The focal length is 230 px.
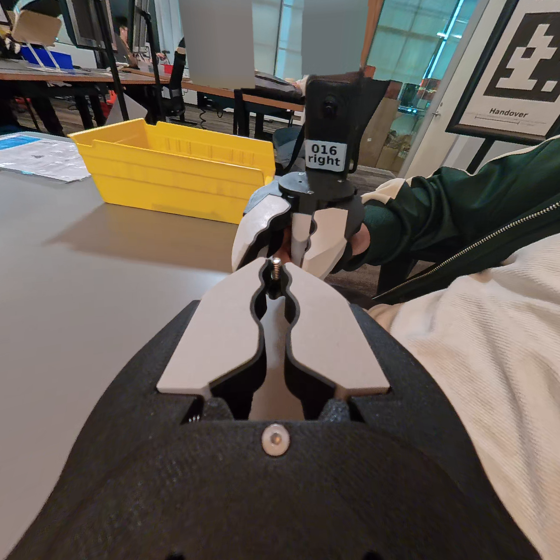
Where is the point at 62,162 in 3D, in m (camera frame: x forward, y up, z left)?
(0.506, 0.253, 0.468)

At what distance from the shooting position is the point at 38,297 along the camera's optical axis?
243 millimetres

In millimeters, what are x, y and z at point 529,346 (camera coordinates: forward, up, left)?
(174, -49, -185)

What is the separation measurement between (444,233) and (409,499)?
0.402 meters

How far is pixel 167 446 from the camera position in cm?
4.9

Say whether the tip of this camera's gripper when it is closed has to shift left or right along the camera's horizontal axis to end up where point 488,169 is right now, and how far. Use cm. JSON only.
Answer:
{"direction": "right", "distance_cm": 30.2}

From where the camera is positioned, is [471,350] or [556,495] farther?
[471,350]

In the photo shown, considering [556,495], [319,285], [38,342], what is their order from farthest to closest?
[38,342]
[556,495]
[319,285]

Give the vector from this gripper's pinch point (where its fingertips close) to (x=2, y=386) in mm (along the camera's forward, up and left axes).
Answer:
(34, -90, 209)

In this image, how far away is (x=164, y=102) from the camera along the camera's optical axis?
10.343 feet

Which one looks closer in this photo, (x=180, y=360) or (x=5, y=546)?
(x=180, y=360)

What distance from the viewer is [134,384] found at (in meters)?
0.065

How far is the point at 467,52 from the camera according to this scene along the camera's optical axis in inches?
103.41

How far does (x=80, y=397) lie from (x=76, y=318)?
0.087 m

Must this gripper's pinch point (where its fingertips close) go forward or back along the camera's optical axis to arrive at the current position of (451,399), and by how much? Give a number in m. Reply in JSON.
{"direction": "forward", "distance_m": 0.039}

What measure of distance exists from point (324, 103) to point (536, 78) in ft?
2.569

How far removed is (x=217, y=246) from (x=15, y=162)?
1.575ft

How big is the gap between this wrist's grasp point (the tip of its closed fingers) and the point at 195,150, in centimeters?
50.3

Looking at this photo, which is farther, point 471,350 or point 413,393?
point 471,350

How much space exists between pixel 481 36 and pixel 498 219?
12.535ft

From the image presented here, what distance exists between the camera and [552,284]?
195mm

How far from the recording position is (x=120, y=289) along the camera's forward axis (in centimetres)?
26.8

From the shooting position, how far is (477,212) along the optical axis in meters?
0.324

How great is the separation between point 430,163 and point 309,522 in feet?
12.686

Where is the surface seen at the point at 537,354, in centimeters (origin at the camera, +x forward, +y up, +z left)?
(16.9, -5.4, -18.5)

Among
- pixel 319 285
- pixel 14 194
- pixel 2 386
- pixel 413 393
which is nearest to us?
pixel 413 393

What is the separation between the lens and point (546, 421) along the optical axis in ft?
0.506
